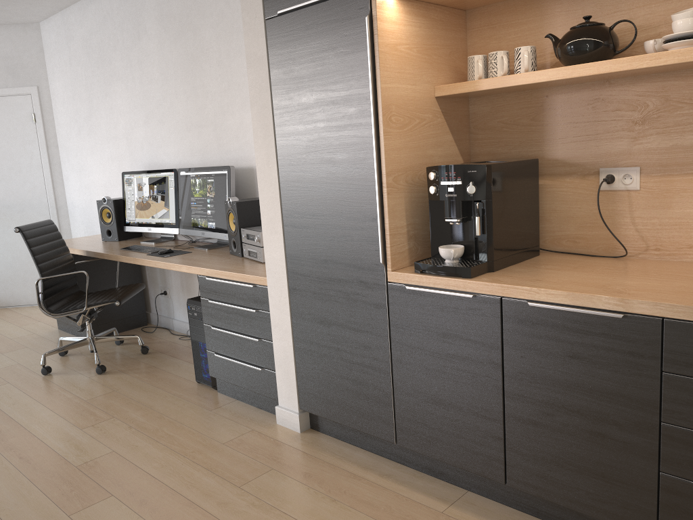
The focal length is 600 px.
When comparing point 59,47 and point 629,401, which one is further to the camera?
point 59,47

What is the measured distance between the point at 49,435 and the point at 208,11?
8.74ft

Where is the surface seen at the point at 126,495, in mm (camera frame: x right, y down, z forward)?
(-900, 964, 2453)

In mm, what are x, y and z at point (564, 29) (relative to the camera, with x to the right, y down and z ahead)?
(835, -881, 2295)

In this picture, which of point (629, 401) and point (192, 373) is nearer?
point (629, 401)

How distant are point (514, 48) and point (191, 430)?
232 cm

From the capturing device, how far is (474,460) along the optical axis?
2214 mm

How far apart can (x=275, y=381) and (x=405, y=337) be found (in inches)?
36.7

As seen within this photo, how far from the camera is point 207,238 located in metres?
4.24

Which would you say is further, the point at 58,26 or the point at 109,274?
the point at 58,26

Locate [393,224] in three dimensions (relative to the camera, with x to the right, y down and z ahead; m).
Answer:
(0.18, -0.14, 2.32)

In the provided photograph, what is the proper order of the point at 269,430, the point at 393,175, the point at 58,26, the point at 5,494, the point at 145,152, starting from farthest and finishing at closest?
the point at 58,26, the point at 145,152, the point at 269,430, the point at 5,494, the point at 393,175

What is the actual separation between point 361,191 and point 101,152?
363 centimetres

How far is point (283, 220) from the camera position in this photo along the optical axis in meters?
2.73

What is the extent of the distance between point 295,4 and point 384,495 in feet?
6.52

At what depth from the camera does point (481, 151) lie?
263 cm

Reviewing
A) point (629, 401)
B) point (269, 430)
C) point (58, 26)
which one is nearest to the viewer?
point (629, 401)

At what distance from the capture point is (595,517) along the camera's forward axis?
6.28 ft

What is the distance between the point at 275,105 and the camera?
2627 millimetres

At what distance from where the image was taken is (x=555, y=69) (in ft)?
6.86

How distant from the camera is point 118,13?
4592mm

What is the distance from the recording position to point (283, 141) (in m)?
2.63

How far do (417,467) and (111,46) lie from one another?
404cm
